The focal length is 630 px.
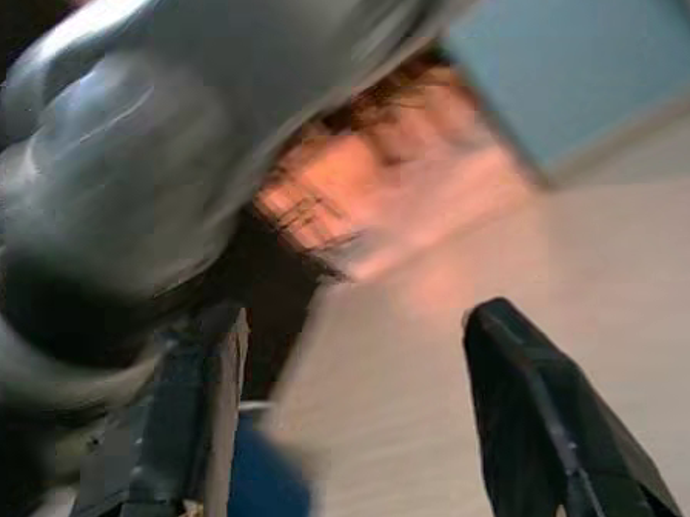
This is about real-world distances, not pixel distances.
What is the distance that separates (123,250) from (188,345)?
0.092m

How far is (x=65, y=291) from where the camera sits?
0.551ft

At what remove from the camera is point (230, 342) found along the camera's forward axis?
86 mm

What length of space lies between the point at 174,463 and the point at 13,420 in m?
0.153

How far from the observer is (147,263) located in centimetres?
16.7

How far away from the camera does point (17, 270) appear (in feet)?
0.546

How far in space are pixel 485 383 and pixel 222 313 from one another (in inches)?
1.57

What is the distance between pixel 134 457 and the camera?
2.57 inches

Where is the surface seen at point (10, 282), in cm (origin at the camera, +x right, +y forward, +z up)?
(-9.4, 17.0, -0.7)

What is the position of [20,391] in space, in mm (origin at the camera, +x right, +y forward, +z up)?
(-99, 185, -41)

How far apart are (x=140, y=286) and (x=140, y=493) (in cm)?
11.5

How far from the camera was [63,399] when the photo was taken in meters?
0.188

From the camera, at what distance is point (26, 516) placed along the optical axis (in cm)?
19.8

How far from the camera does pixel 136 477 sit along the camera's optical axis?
6.3 cm

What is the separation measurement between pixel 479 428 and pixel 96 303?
117 millimetres

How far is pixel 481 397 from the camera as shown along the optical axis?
0.314 feet

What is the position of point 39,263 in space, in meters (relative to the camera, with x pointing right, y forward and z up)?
(-0.082, 0.163, -0.002)
